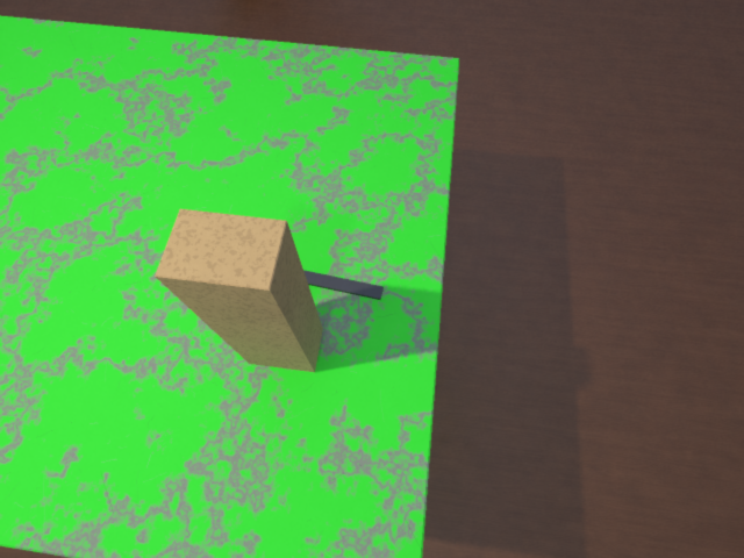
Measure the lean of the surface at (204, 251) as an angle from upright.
90 deg.
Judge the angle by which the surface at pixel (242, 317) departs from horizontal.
90 deg.
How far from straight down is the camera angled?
25 deg.
